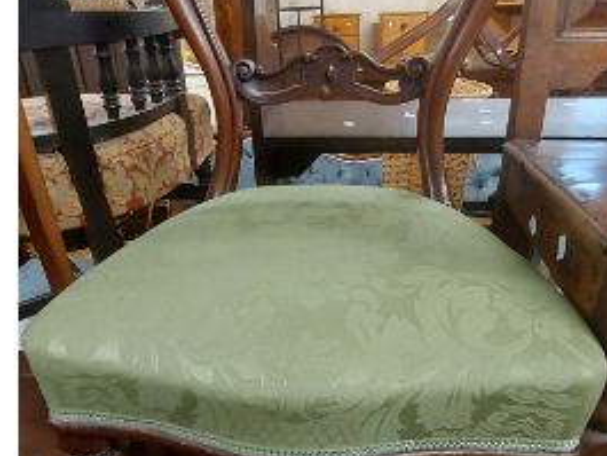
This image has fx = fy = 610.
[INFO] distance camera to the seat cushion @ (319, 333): 46 cm.
